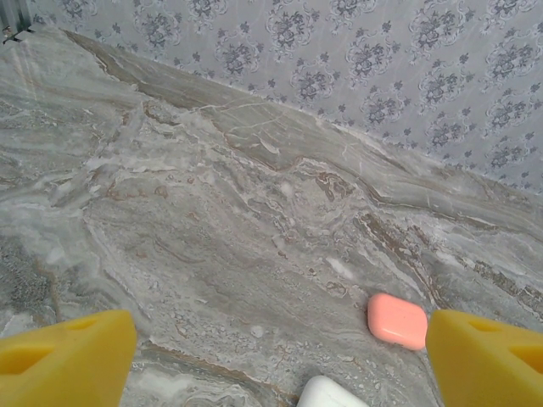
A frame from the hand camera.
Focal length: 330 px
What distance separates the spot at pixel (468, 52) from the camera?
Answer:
44.1 cm.
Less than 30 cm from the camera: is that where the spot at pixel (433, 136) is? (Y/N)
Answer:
N.
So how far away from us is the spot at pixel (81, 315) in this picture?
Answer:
24.7 cm.
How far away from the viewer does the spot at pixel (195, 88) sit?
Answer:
46.0 cm.
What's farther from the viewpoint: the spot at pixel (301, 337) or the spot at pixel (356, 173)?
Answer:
The spot at pixel (356, 173).
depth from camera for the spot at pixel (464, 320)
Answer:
8.1 cm.
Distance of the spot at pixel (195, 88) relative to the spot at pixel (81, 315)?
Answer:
32.6 cm.
